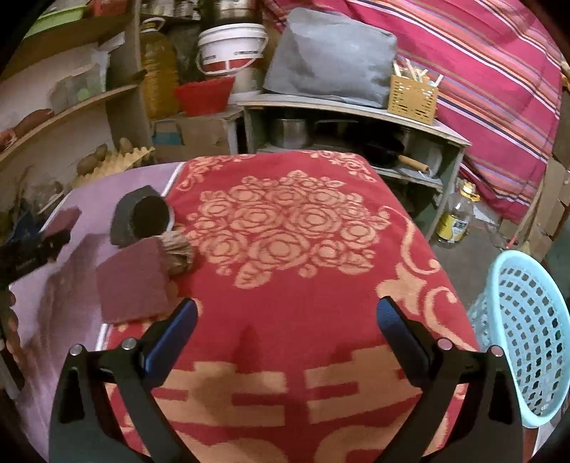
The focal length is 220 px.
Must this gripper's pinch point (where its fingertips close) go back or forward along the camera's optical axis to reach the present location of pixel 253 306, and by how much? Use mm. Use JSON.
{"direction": "forward", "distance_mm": 40}

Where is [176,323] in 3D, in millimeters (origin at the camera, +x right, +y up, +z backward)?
(-49, -41, -84)

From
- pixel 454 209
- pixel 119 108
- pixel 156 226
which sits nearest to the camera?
pixel 156 226

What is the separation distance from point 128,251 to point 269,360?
0.146 m

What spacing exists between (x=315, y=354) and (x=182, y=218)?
220 millimetres

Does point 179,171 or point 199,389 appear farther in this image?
point 179,171

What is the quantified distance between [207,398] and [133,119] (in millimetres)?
886

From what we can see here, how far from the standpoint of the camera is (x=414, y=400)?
0.101 meters

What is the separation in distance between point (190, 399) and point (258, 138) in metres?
0.793

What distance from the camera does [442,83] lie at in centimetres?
59.8

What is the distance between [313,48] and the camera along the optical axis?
52.9 cm

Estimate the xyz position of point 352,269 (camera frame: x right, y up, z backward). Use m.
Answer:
(0.062, -0.033, -0.195)

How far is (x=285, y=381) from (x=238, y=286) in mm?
90

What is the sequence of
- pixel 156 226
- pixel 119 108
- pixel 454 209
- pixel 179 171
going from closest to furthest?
pixel 156 226, pixel 179 171, pixel 119 108, pixel 454 209

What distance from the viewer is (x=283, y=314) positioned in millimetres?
164

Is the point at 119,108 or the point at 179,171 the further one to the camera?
the point at 119,108

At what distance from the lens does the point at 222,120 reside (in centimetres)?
55.6

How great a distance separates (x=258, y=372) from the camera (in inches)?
5.07

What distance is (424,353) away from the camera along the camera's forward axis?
6.1 cm

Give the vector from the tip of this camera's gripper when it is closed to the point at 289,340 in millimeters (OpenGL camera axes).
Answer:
(1, -42, -18)

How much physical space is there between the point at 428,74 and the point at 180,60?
3.620ft

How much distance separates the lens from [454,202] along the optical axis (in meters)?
0.797

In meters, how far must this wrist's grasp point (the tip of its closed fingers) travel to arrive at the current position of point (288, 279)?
0.061

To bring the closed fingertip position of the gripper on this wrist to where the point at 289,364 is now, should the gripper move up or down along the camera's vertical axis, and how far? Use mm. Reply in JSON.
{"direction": "down", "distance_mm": 55}

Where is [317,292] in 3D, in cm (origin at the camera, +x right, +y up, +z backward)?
(2.6, -5.0, -17.9)

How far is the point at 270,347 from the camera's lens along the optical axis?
0.143 meters

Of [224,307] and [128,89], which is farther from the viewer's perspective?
[128,89]
